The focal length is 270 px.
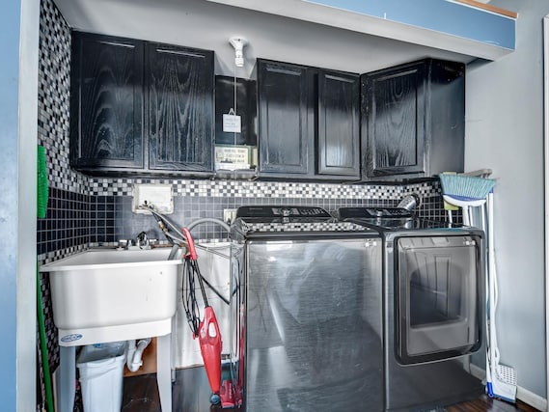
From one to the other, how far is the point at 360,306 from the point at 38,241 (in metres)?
1.53

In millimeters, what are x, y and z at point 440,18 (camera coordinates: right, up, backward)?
(953, 1072, -1527)

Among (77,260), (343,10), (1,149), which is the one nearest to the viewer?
(1,149)

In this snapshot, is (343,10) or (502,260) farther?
(502,260)

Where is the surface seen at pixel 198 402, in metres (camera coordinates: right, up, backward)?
(-0.45, -1.18, -1.67)

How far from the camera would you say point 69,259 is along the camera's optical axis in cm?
152

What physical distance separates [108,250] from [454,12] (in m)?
2.65

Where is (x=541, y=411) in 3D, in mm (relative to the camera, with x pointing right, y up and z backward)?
(1538, -1181, -1508)

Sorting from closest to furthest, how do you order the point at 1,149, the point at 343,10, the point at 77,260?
the point at 1,149, the point at 343,10, the point at 77,260

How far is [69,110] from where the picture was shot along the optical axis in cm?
173

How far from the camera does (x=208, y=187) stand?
7.48 ft

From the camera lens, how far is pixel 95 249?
1943mm

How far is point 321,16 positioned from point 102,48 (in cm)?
139

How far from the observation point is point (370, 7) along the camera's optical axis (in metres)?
1.39

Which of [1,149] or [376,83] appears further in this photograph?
[376,83]

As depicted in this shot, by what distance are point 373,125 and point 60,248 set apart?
230cm

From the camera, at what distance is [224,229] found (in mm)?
2297

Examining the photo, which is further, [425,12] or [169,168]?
[169,168]

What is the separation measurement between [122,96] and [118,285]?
3.96 ft

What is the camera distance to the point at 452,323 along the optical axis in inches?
58.3

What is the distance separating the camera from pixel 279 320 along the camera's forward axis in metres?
1.24

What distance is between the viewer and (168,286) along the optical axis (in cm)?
140

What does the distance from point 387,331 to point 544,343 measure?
1.03 metres
